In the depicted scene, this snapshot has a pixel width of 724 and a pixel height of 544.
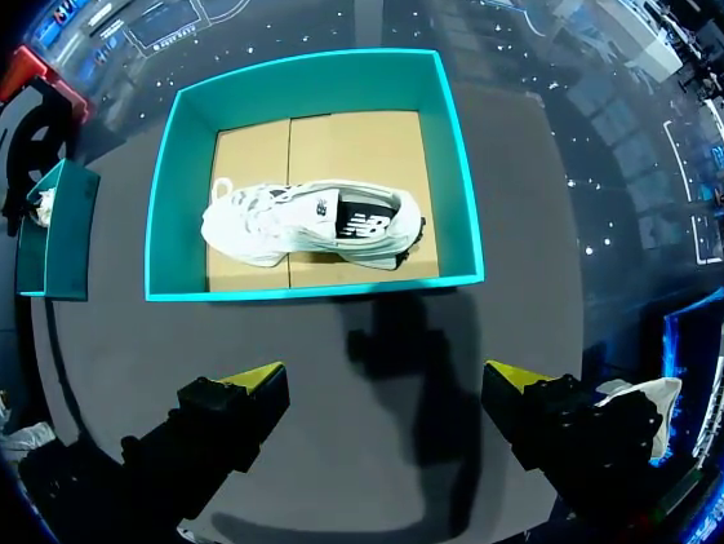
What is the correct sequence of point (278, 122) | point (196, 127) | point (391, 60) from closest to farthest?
point (391, 60)
point (196, 127)
point (278, 122)

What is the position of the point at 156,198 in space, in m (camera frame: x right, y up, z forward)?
(-0.259, 0.090, 0.263)

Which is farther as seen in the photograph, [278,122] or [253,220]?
[278,122]

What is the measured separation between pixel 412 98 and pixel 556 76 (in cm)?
44.5

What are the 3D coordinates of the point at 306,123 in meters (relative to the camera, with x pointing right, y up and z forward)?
(-0.095, 0.241, 0.396)

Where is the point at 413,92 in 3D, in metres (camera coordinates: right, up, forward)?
(0.072, 0.270, 0.343)

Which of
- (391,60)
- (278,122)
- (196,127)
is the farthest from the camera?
(278,122)

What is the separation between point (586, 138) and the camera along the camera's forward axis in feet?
1.326

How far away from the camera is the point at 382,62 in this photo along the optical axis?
281 mm

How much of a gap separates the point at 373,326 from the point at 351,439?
184 millimetres

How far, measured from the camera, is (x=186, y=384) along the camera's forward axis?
37.5 centimetres

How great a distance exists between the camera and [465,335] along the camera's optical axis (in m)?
0.370

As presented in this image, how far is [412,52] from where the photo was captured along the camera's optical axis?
0.261 metres

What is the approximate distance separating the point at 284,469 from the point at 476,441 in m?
0.321

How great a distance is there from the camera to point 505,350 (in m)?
0.365

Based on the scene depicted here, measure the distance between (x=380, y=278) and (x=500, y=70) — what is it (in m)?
0.510

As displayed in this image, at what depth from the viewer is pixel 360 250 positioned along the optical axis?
295 millimetres

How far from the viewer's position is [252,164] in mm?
393

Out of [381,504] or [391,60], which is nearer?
[391,60]

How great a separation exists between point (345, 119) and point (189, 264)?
1.070 ft

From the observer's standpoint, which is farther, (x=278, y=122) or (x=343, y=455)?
(x=278, y=122)

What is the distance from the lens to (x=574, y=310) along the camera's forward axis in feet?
1.203

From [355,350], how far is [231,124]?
0.421 m
